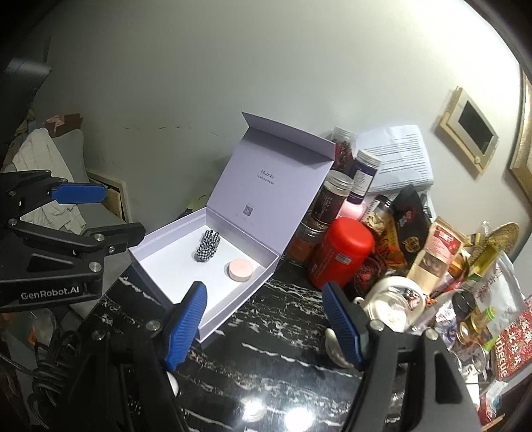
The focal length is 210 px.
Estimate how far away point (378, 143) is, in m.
0.410
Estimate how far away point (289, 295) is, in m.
0.414
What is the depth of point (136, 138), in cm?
61.4
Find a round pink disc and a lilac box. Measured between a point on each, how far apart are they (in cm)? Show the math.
Round pink disc: pixel (241, 269), depth ≈ 41.2 cm
Lilac box: pixel (278, 167), depth ≈ 42.1 cm
Gap in the image plane ≈ 22.7 cm
Depth gap = 42.1 - 41.2 = 0.9 cm
Distance = sqrt(gap in the image plane^2 + depth gap^2) = sqrt(22.7^2 + 0.9^2) = 22.7 cm
